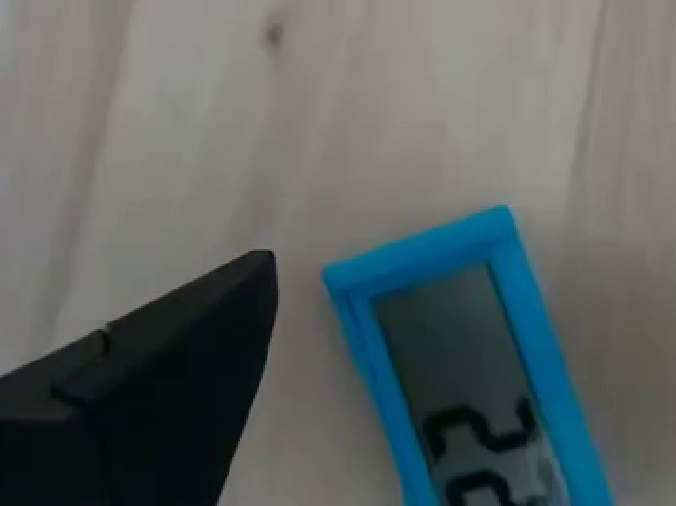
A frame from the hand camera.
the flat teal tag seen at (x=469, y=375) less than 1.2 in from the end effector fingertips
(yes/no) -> Yes
